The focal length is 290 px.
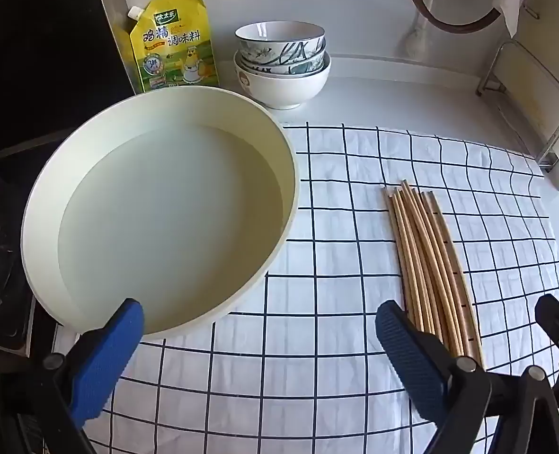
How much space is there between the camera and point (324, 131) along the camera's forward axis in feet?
1.176

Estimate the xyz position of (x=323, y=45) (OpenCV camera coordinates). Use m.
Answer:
(0.060, -0.233, 0.319)

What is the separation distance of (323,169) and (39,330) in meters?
0.394

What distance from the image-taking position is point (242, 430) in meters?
0.206

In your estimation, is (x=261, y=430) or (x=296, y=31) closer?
(x=261, y=430)

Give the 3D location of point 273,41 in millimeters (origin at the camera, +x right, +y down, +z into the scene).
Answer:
(-4, -209, 281)

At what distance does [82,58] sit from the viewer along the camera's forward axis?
285mm

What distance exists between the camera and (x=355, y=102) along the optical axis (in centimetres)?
42.2

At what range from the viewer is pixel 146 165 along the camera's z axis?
314mm

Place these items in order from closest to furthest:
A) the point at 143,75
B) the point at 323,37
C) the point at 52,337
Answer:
the point at 52,337
the point at 323,37
the point at 143,75

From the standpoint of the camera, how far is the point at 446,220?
0.316 metres

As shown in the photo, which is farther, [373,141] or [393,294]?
[373,141]

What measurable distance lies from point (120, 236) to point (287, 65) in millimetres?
273

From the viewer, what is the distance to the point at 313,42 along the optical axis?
29.3 cm

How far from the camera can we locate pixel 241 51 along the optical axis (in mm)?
319

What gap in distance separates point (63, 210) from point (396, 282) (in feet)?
1.275

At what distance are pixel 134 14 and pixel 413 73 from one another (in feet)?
1.603

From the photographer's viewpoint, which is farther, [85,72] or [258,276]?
[85,72]

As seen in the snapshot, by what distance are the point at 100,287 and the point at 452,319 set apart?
0.353 meters

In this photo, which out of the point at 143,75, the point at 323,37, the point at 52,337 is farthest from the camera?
the point at 143,75

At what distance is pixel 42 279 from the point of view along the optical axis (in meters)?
0.202

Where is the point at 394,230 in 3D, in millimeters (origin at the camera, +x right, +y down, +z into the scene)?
(128, 5, 305)

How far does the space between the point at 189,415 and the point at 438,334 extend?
0.814 ft
